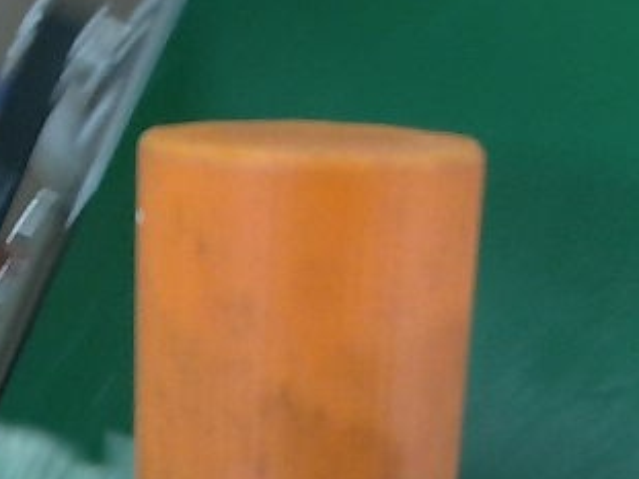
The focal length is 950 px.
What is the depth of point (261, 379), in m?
0.117
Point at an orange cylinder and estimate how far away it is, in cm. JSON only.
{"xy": [303, 422], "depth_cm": 11.7}
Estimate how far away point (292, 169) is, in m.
0.112
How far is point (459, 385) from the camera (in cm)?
12.9
